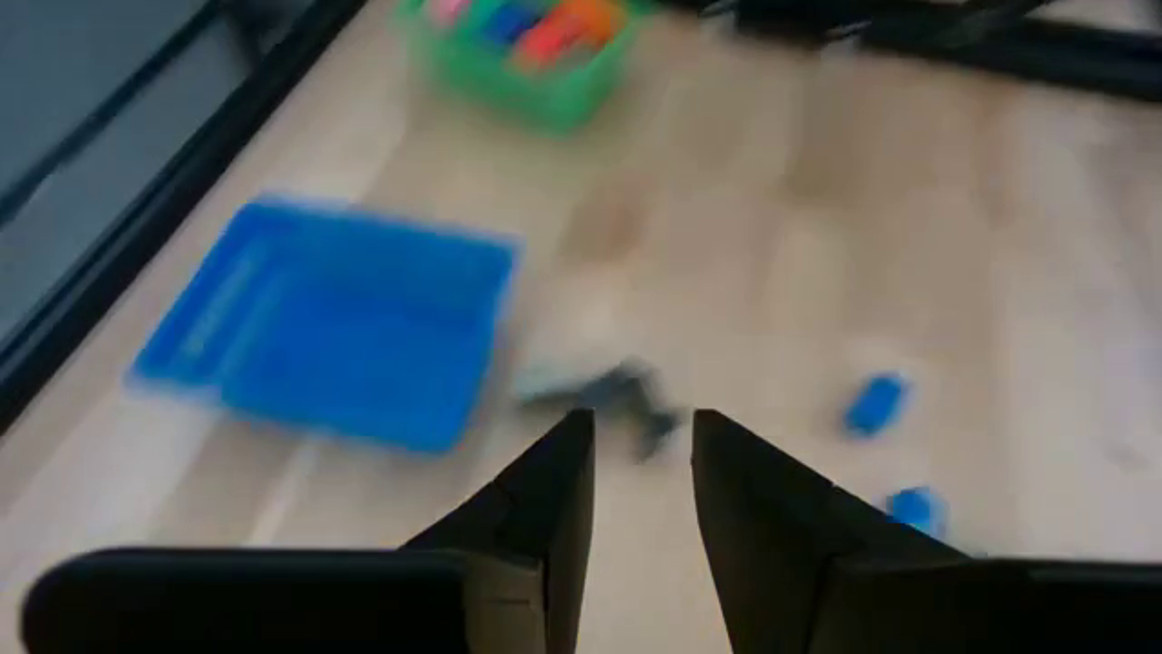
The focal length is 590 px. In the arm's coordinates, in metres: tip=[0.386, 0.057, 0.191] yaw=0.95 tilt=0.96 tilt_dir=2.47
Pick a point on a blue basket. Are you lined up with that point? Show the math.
Blue basket: at (329, 327)
Where the gripper would land, going straight down: (584, 616)
Gap right in the image ≈ -0.149 m
Gap up in the image ≈ 0.149 m
Image right, in the arm's axes = (cos(yaw), sin(yaw)) = (cos(0.95), sin(0.95)) = (0.582, 0.813)
Image up, in the arm's axes = (-sin(yaw), cos(yaw)) = (-0.813, 0.582)
Move = gap right * image right + gap up * image up = -0.149 * (0.582, 0.813) + 0.149 * (-0.813, 0.582) = (-0.208, -0.034) m
Target = tip + move = (0.386, 0.057) + (-0.208, -0.034) = (0.178, 0.023) m
Distance to move = sqrt((-0.208)^2 + (-0.034)^2) = 0.211 m
Lined up (within 0.02 m)? 0.211 >= 0.02, so no
